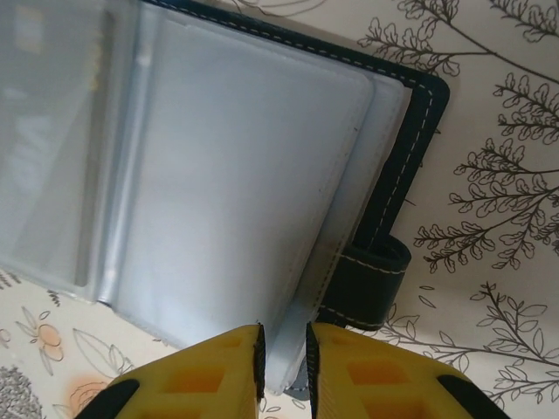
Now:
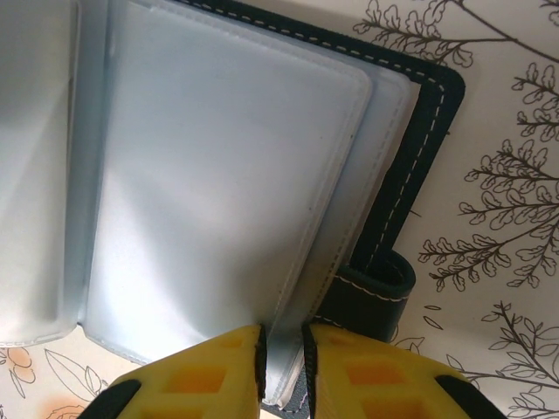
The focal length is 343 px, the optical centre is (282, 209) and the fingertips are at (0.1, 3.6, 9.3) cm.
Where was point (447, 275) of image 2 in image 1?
[439, 258]
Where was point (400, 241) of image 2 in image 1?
[397, 226]
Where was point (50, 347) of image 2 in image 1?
[78, 327]
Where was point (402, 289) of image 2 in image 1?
[400, 263]
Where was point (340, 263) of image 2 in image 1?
[345, 244]
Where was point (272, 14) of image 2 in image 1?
[287, 31]
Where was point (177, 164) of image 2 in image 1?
[205, 158]
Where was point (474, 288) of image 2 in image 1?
[463, 270]
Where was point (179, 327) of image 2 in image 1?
[200, 303]
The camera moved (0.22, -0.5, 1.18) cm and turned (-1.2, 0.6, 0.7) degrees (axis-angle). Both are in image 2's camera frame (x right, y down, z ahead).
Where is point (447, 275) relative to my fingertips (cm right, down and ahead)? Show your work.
Same point in image 1: (439, 258)
Lens distortion: small
Without the rotation = (439, 258) rotated by (1.2, -0.6, -0.7) degrees = (435, 249)
Disparity in y = 249 − 275 = -26 px
Pixels from centre = 249 − 209 = 40 px
Depth = (focal length × move down − pixels from centre × move ahead) / disparity = (343 × (-0.5) − 40 × 1.18) / (-26) = (-171.5 − 47.2) / (-26) = -218.7 / (-26) = 8.4 cm
Right of the camera = (x − centre x) × depth / focal length = (447 − 282) × 8.4 / 343 = 4.0 cm
Down from the camera = (y − centre y) × depth / focal length = (275 − 209) × 8.4 / 343 = 1.6 cm
Offset = (right, down, depth) − fingertips = (4.0, 1.6, 8.4) − (0.1, 3.6, 9.3) = (3.9, -2.0, -0.9) cm
Would closing now pinch that exact spot? no
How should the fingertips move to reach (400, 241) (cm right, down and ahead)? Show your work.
Same point in image 1: (397, 226)
Lens distortion: small
Without the rotation = (397, 226) rotated by (1.2, -0.6, -0.7) degrees = (393, 217)
Disparity in y = 217 − 241 = -24 px
Pixels from centre = 217 − 209 = 8 px
Depth = (focal length × move down − pixels from centre × move ahead) / disparity = (343 × (-0.5) − 8 × 1.18) / (-24) = (-171.5 − 9.44) / (-24) = -180.94 / (-24) = 7.5 cm
Right of the camera = (x − centre x) × depth / focal length = (400 − 282) × 7.5 / 343 = 2.6 cm
Down from the camera = (y − centre y) × depth / focal length = (241 − 209) × 7.5 / 343 = 0.7 cm
Offset = (right, down, depth) − fingertips = (2.6, 0.7, 7.5) − (0.1, 3.6, 9.3) = (2.5, -2.9, -1.8) cm
Would closing now pinch that exact spot? no
